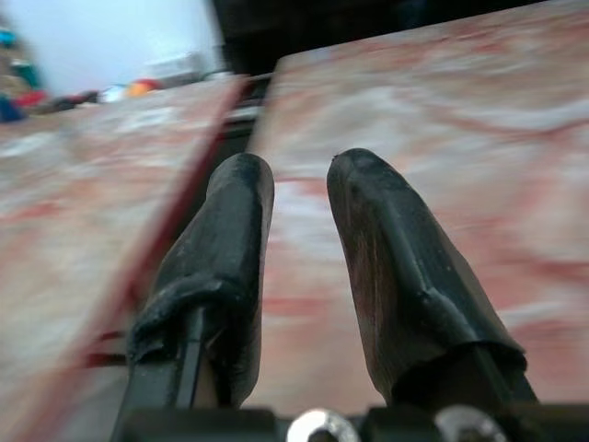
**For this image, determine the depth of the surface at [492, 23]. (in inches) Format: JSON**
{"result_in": 31.0}

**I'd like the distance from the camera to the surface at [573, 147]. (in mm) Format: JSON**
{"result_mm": 280}

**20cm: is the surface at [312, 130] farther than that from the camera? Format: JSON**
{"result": true}

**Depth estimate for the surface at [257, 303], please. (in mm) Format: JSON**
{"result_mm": 69}

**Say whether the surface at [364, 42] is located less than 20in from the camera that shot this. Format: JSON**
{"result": false}

